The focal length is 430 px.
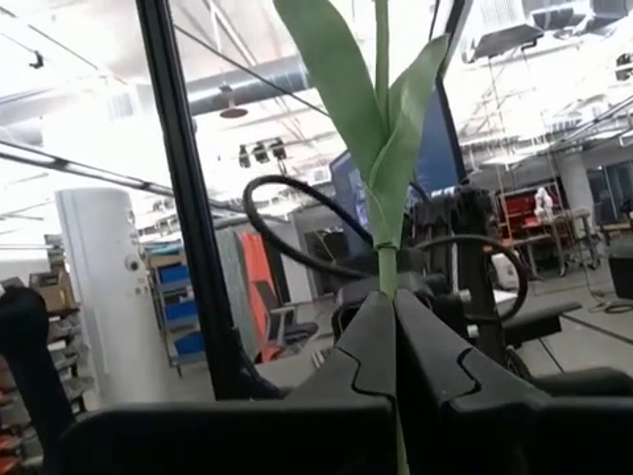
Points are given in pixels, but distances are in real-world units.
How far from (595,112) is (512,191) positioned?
4.439 ft

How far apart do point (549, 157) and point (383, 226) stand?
582.4 centimetres

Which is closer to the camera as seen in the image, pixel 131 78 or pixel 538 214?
pixel 131 78

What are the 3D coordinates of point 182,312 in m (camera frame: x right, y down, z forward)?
(-1.457, 0.820, 4.787)

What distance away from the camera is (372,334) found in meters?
0.08

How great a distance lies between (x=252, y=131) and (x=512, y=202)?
328.8 cm

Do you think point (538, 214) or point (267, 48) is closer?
point (267, 48)

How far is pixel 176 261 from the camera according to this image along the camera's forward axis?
4901 millimetres

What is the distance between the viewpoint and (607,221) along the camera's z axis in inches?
191.42

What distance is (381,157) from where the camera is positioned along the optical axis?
0.12 m

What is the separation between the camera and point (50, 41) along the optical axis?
2983 mm

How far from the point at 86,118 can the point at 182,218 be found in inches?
144.83

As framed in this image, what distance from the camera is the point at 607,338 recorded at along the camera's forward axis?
3.39 meters

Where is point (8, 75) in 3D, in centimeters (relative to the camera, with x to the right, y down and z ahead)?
(-219.0, -115.3, 319.6)

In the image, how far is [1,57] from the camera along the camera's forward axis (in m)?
3.03

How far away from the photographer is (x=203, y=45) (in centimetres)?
307.4

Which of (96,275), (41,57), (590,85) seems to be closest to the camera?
(41,57)
